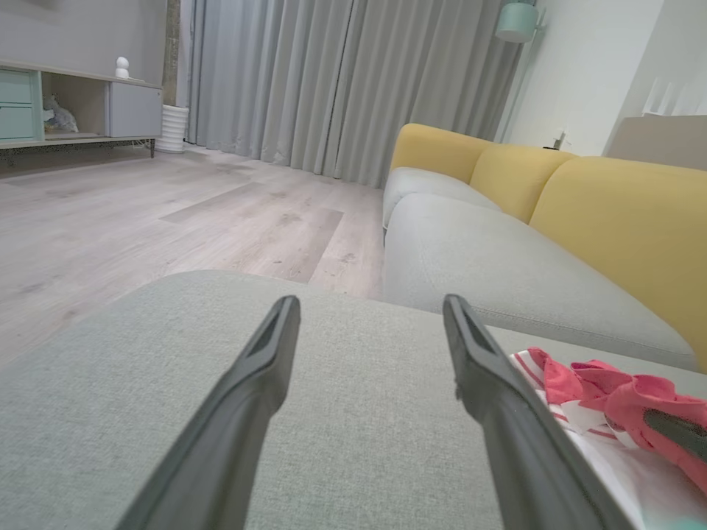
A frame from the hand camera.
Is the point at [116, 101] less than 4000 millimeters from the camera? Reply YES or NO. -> YES.
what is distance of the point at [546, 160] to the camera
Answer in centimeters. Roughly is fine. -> About 163 centimeters.
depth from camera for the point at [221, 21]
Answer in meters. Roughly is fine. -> About 3.33 meters.
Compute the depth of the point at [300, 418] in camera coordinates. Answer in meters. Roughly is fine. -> About 0.24 meters.
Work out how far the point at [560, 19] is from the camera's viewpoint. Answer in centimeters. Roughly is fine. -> About 256 centimeters.
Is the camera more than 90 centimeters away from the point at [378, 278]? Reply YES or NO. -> YES.
